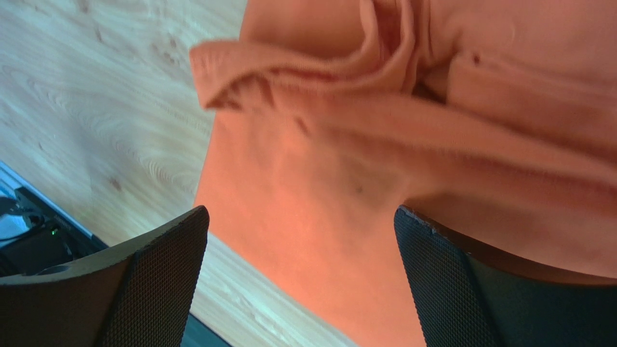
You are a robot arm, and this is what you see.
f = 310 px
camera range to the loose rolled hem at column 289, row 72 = 12.3 cm
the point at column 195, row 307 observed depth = 33.3 cm
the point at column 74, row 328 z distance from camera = 6.3 cm
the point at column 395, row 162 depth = 13.7 cm
